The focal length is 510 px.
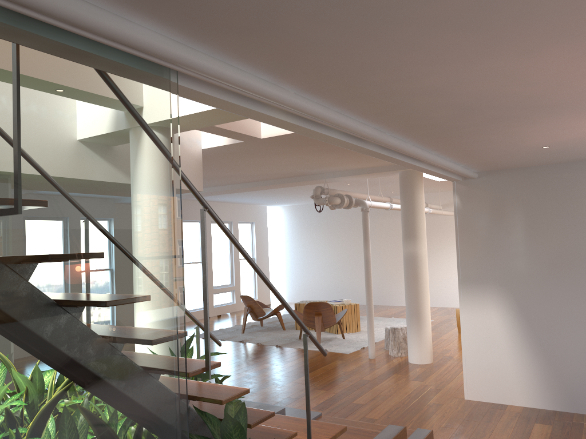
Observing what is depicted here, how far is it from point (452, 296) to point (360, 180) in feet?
15.1

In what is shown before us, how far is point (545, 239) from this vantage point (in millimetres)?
4895

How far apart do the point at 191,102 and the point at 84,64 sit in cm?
200

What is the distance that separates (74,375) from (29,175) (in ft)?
1.74

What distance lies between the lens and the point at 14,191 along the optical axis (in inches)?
48.2

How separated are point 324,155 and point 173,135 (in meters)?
4.38

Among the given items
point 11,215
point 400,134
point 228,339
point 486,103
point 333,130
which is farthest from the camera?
point 228,339

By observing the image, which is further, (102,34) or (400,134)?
(400,134)

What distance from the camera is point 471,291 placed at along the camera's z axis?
5244 mm

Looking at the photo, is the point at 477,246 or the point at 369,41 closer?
the point at 369,41

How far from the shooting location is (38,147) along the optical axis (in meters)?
1.28

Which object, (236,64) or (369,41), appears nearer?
(369,41)

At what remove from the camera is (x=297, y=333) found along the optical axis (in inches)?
372

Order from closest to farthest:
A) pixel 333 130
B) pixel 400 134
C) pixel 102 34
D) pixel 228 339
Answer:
pixel 102 34 → pixel 333 130 → pixel 400 134 → pixel 228 339

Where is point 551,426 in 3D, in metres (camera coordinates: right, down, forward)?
(2.26, 1.81, 4.42)

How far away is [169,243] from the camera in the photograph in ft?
5.41

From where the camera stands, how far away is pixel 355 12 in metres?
1.47

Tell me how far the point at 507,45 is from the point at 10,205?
64.5 inches

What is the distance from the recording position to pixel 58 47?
4.43ft

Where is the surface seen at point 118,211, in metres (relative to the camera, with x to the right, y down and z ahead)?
(-0.51, -0.02, 1.48)

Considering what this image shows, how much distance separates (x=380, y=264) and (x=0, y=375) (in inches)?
487

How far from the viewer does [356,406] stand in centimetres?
517

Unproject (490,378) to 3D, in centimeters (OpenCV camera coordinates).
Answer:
(199, 161, 513)
